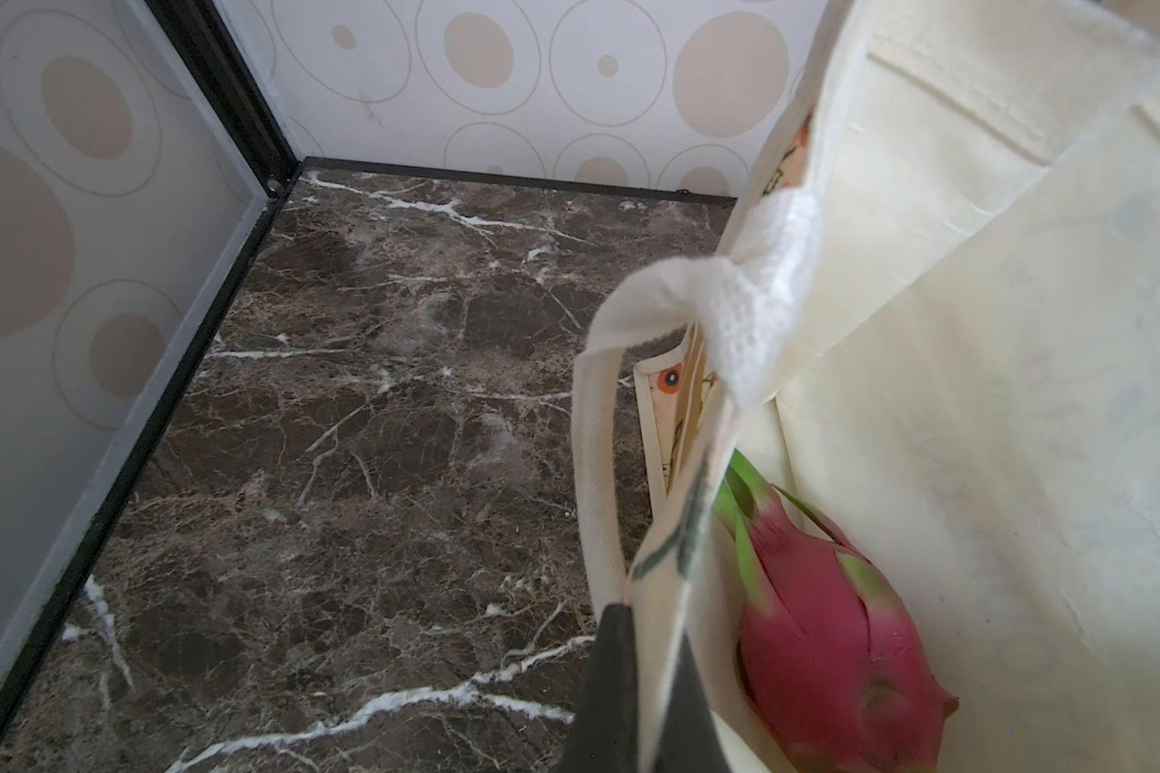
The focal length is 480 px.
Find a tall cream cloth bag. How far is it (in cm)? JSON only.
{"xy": [1035, 390], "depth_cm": 18.9}
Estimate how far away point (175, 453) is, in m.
0.310
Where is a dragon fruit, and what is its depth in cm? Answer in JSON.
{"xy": [850, 701], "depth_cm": 19.9}
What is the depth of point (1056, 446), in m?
0.188
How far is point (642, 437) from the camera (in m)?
0.353
